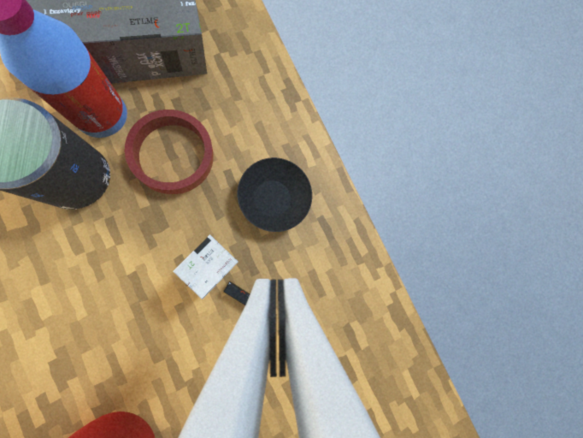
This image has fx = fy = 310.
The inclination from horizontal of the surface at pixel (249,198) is 43 degrees.
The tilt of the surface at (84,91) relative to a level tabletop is 90 degrees.
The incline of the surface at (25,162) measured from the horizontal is 0 degrees.
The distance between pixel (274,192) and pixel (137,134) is 166 mm.
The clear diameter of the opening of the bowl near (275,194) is 83 mm.
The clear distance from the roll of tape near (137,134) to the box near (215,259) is 66 mm.
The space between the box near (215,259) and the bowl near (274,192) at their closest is 39 mm.
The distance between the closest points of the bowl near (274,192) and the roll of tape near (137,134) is 39 mm.
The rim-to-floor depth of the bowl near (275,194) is 25 mm.
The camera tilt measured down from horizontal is 77 degrees.
